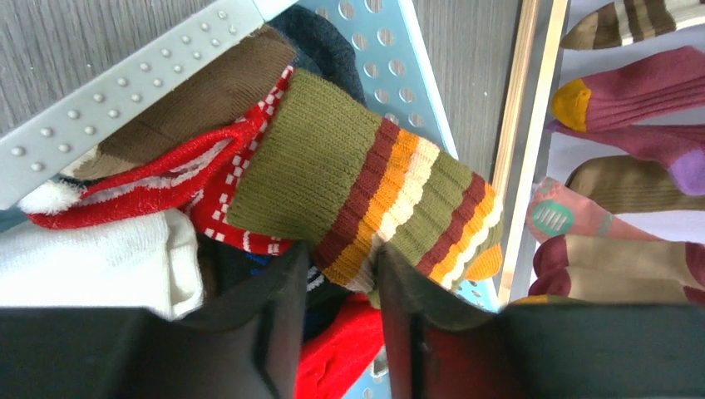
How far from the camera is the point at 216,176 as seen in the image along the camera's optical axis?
0.471 feet

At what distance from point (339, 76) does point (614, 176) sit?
0.40 m

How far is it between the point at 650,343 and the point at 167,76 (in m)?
0.10

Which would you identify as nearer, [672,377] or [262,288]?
[672,377]

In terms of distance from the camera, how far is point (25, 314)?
0.112 feet

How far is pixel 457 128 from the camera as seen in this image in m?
0.34

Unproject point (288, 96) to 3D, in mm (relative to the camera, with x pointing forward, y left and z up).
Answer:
(135, 23, 41)

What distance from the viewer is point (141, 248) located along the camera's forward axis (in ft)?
0.40

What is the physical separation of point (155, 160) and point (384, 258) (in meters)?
0.08

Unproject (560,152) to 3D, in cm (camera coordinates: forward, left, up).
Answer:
(50.9, -30.4, 7.4)

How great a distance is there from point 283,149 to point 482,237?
0.333ft

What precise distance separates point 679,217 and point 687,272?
0.280ft

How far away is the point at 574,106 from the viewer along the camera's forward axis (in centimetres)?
40.4

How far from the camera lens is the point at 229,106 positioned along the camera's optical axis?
0.11m

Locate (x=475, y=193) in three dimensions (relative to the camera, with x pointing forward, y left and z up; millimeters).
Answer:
(164, -58, 5)

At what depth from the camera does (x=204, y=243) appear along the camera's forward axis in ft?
0.52

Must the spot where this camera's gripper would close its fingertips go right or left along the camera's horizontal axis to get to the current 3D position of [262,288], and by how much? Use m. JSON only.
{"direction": "left", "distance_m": 0.019}

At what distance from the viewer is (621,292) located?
0.34 meters

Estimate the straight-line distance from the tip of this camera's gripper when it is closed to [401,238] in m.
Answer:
0.03

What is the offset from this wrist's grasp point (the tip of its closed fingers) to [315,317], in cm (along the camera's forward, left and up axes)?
(1.5, 1.2, -3.4)

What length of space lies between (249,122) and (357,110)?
44mm

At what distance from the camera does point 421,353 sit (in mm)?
65

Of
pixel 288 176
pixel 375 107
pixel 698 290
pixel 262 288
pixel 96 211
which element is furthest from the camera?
pixel 698 290

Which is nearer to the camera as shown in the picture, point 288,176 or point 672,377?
point 672,377

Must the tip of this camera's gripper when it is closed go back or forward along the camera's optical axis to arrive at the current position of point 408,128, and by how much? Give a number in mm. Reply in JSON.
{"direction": "forward", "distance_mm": 39}

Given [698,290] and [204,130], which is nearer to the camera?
[204,130]

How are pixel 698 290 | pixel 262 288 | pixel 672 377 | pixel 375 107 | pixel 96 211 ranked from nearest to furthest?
pixel 672 377 → pixel 262 288 → pixel 96 211 → pixel 375 107 → pixel 698 290
